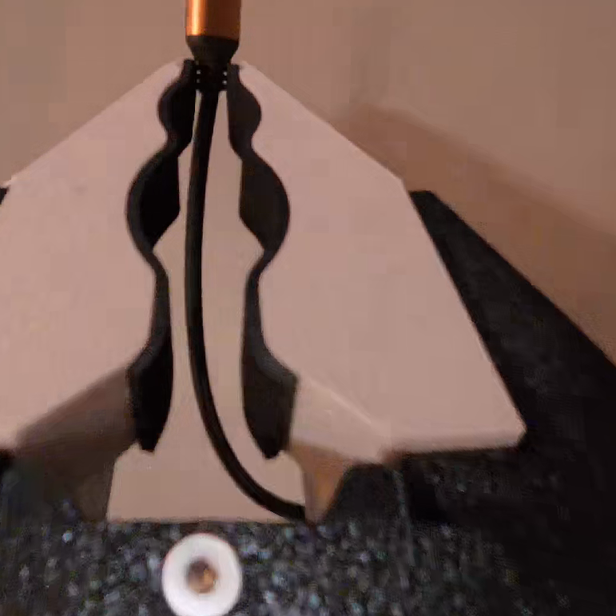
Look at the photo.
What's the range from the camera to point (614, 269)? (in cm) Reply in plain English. Point (614, 269) is at a depth of 20 cm.
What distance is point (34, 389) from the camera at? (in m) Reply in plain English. Point (34, 389) is at a depth of 0.07 m.
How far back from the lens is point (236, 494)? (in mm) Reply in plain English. The depth of point (236, 494) is 226 mm.
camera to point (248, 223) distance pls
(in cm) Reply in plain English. The estimated depth of point (248, 223) from the camera is 11 cm.
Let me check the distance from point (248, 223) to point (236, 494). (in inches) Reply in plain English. Straight-line distance, point (248, 223) to point (236, 494): 5 in.
